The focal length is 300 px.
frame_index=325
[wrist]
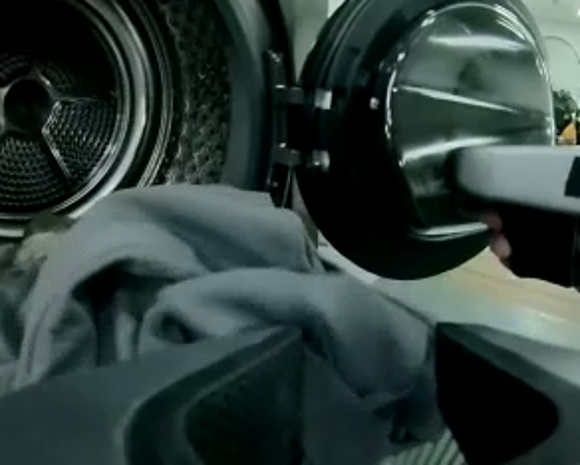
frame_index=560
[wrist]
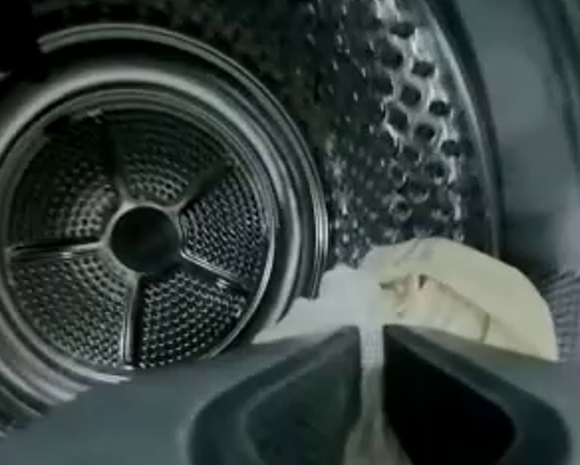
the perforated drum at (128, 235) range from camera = 16.1 in
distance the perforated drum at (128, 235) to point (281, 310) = 10.2 in
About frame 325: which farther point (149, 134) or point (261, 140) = Point (149, 134)
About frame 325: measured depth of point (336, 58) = 10.4 in
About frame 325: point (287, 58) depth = 11.5 in
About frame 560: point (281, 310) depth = 20.0 in
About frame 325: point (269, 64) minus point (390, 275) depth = -5.6 in
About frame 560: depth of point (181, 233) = 17.6 in
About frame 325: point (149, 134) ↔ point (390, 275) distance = 22.4 in
